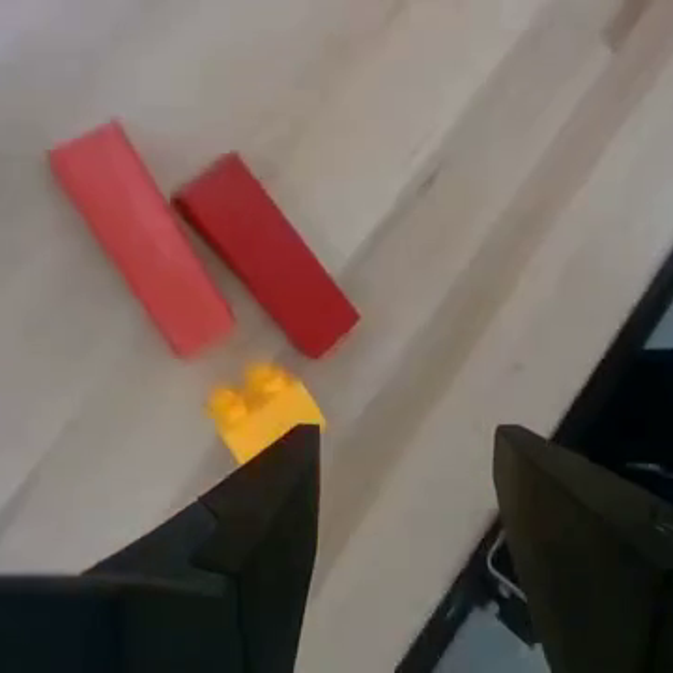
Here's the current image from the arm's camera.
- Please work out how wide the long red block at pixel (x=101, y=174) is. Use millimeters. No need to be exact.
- approximately 23 millimeters
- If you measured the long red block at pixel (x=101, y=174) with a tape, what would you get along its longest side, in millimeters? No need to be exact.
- approximately 74 millimeters
